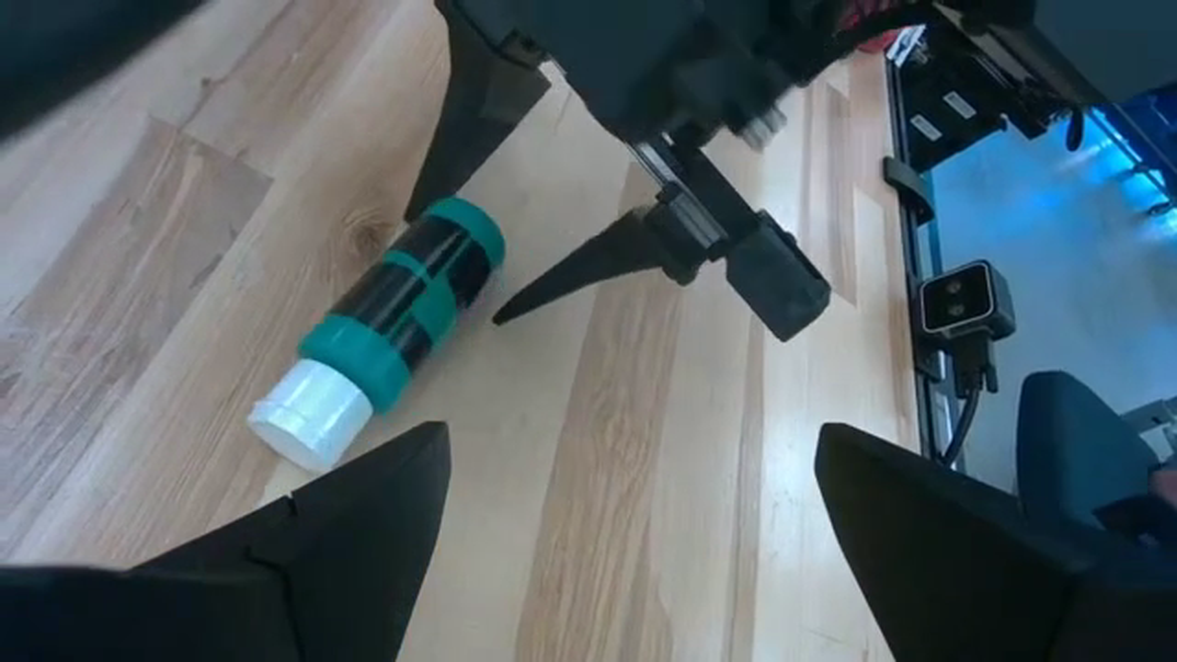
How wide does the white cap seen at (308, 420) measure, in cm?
2.6 centimetres
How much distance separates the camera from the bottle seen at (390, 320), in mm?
180 millimetres
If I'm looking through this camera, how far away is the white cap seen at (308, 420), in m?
0.165 metres
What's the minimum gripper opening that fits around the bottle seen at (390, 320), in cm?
3.1 centimetres
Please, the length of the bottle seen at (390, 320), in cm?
10.0 centimetres
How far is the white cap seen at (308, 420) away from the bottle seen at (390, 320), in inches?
1.4 inches
